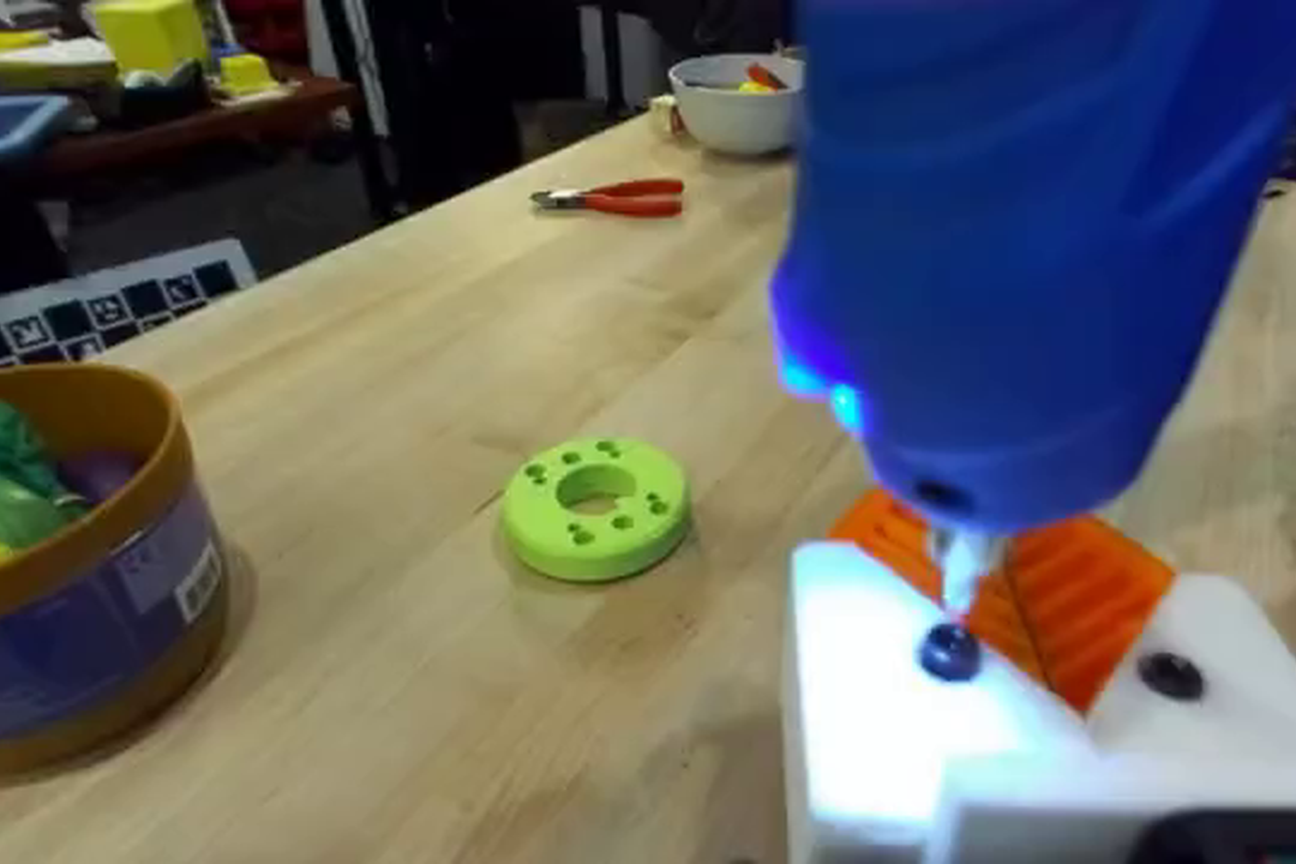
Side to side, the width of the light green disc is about three inches.
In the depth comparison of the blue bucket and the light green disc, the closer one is the blue bucket.
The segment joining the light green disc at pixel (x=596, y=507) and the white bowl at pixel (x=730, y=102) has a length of twenty inches.
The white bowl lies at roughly thirty-two inches from the camera.
